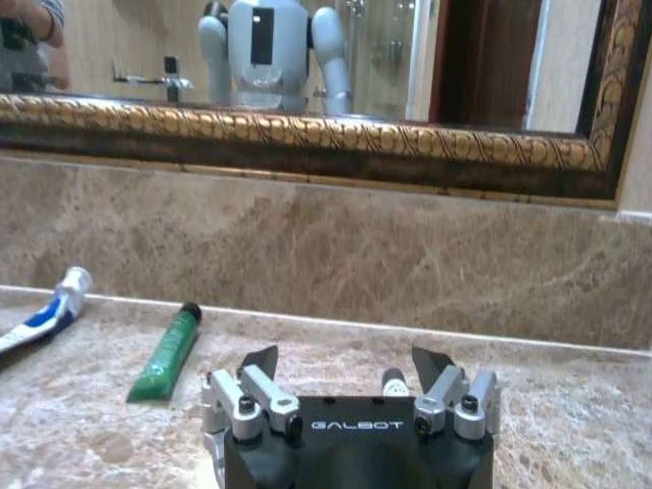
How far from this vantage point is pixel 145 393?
0.273 meters

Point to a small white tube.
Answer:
(392,382)

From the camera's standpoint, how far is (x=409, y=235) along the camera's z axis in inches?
14.96

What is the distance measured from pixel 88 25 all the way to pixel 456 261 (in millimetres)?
2264

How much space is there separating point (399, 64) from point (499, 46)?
1122mm

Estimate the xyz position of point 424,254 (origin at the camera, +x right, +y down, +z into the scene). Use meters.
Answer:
(0.114, 0.009, 0.382)

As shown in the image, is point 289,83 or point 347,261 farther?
point 289,83

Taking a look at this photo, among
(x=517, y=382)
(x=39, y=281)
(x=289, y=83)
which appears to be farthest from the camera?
(x=289, y=83)

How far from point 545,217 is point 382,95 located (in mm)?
1974

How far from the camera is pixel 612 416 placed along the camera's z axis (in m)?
0.292

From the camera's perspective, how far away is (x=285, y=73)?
113.8 centimetres

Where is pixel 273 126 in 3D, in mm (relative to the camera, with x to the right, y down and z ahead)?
(-56, -94, 358)

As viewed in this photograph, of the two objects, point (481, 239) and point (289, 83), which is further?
point (289, 83)

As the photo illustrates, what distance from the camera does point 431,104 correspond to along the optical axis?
1.370 metres

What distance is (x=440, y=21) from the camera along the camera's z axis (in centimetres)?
133.8

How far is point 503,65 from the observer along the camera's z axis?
1.057m

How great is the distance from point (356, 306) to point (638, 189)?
0.330 m

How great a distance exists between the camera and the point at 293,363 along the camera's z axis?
12.99 inches
